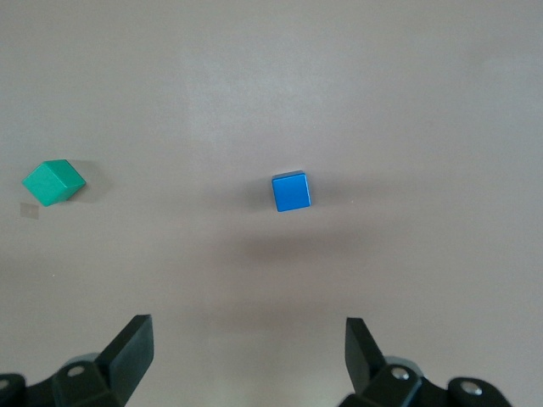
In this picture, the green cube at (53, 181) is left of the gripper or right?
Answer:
left
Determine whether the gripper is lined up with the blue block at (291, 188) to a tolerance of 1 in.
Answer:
no
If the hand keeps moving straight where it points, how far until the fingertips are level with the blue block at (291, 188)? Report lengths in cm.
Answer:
31.7
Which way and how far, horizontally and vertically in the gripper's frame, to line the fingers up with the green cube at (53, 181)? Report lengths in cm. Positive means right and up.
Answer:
[-30.5, 5.7]
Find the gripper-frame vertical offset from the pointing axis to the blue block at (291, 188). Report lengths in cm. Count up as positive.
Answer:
4.7
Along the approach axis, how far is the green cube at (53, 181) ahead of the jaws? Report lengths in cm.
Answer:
32.0
